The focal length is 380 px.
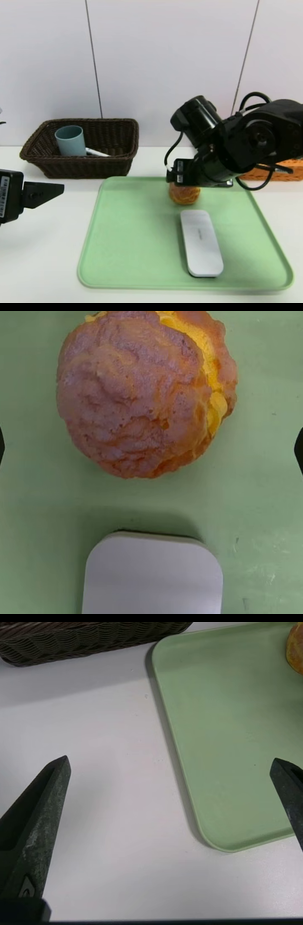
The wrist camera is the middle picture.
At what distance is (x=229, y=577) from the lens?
195mm

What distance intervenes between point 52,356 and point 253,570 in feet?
0.478

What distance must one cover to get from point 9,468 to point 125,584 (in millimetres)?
83

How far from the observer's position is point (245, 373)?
7.28 inches

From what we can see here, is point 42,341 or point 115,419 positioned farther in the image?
point 42,341

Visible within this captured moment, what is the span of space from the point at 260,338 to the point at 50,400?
0.106 m

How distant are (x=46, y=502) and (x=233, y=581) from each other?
0.103 m

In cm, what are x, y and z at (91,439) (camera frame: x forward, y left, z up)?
(13.9, 2.2, 0.9)

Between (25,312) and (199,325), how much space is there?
9.1 centimetres

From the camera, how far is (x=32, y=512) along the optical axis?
194mm

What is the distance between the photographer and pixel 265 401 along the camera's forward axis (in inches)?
7.33

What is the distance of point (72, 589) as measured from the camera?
19.8 cm

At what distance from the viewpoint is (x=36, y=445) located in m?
0.191

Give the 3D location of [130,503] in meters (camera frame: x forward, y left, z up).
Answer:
(0.192, 0.011, -0.021)

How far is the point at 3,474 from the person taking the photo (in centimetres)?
19.2

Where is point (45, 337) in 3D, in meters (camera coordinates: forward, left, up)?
(0.185, 0.053, 0.062)

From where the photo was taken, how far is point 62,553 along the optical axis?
0.643 ft

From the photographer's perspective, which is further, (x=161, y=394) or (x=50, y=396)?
(x=50, y=396)

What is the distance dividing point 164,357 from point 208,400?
0.026 meters

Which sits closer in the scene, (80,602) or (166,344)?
(166,344)

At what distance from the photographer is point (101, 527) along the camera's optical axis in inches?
7.64
